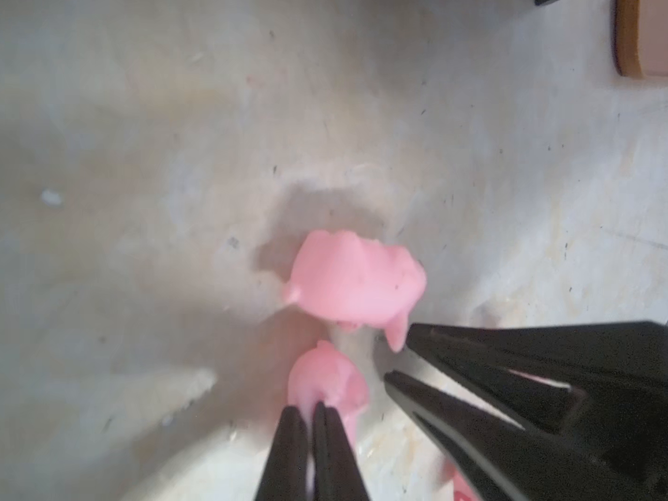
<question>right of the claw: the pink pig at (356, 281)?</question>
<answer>yes</answer>
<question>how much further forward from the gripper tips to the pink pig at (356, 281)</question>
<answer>The pink pig at (356, 281): 12 millimeters.</answer>
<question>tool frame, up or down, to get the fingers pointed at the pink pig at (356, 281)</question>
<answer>Move up.</answer>
